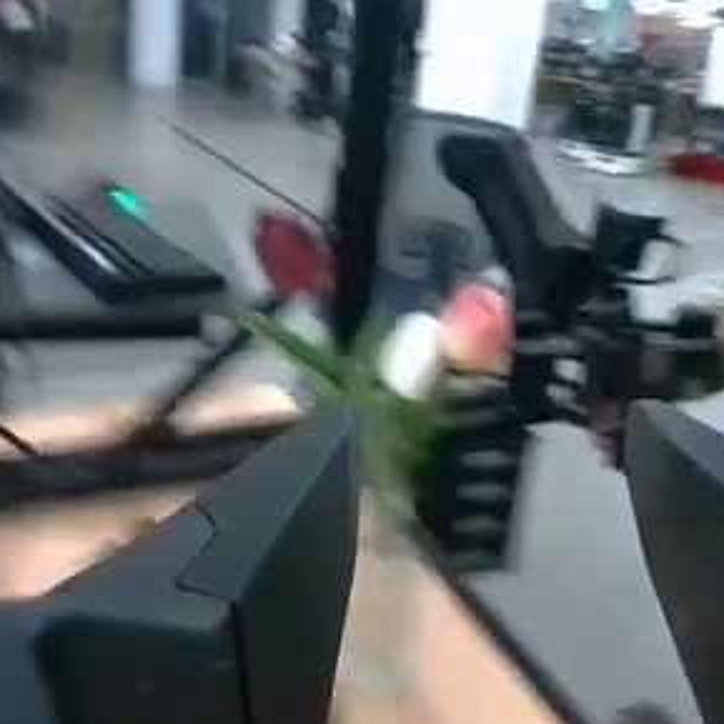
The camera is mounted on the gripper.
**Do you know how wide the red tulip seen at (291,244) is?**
3.8 cm.

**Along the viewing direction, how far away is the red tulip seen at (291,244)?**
40.4 cm.

